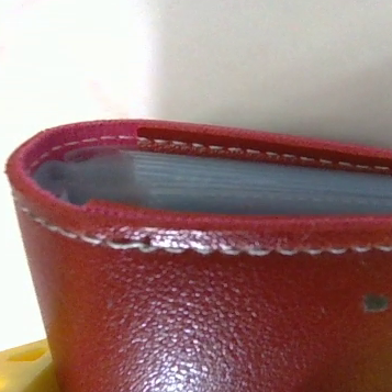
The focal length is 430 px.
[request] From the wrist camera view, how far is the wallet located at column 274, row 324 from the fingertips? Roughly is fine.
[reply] 2 inches.
